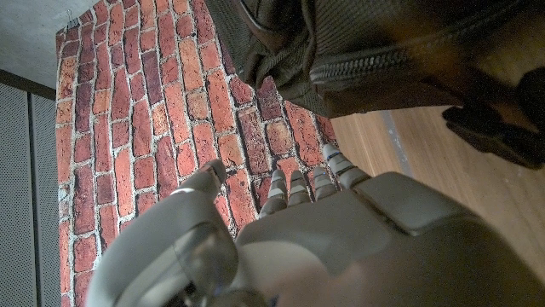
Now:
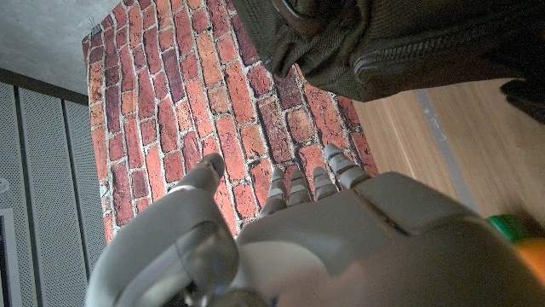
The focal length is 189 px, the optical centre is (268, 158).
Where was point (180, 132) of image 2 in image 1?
[154, 136]
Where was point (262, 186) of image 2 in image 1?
[237, 197]
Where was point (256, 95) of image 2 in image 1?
[237, 105]
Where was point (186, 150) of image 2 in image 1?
[160, 155]
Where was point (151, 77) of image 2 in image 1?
[128, 77]
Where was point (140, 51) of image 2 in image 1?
[118, 50]
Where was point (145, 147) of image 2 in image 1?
[114, 149]
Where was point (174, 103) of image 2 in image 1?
[151, 106]
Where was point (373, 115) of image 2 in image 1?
[347, 133]
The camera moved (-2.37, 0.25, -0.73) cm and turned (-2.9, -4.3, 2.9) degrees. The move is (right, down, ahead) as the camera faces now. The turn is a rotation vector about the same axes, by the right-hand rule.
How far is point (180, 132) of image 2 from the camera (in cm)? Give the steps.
Match in image 1: (154, 136)
Lens distortion: small
Corrected for the turn = (154, 136) rotated by (2.9, 4.3, -2.9) degrees = (171, 133)
Shift in x = 171 - 180 = -9 px, too small to triangulate
Depth by eye ≈ 61.4 cm
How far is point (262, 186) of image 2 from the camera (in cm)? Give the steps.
Match in image 1: (237, 197)
Lens distortion: small
Corrected for the turn = (237, 197) rotated by (2.9, 4.3, -2.9) degrees = (253, 188)
Shift in x = 253 - 262 = -9 px, too small to triangulate
Depth by eye ≈ 50.9 cm
